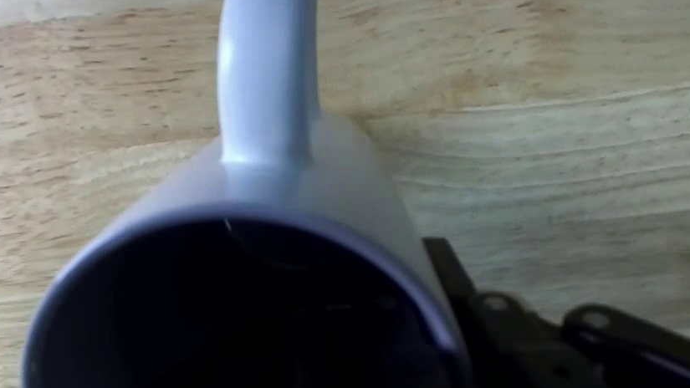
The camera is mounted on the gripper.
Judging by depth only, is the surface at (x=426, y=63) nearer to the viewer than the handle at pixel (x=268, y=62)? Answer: No.
